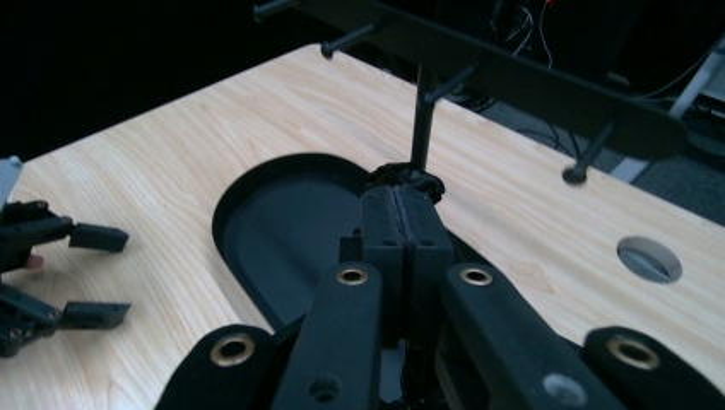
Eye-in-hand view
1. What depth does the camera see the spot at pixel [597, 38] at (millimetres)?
~1317 mm
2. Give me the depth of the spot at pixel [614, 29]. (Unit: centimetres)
~122.5 cm
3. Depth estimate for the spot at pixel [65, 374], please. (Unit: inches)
~10.4 in
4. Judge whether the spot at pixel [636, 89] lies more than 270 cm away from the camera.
no
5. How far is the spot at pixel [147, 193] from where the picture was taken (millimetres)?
~389 mm
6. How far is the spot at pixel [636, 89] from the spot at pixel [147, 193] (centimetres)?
~197.6 cm
